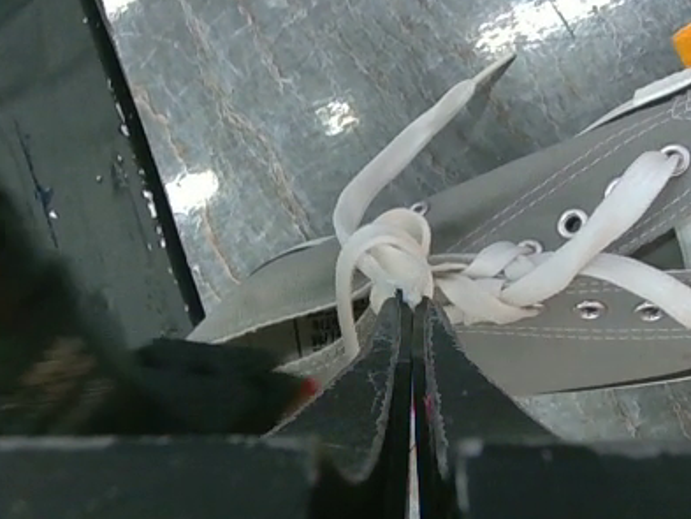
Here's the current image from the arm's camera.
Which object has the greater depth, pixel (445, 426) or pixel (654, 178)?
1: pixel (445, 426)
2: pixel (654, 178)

2

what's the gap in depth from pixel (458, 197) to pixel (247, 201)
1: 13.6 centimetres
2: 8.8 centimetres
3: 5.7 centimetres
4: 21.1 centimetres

2

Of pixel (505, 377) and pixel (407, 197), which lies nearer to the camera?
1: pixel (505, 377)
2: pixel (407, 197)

1

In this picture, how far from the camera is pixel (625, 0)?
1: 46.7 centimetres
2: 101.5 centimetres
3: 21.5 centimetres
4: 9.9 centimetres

3

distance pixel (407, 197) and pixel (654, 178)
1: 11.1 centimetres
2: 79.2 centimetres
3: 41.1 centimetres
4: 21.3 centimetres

1

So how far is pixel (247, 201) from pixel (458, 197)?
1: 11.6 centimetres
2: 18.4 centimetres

1

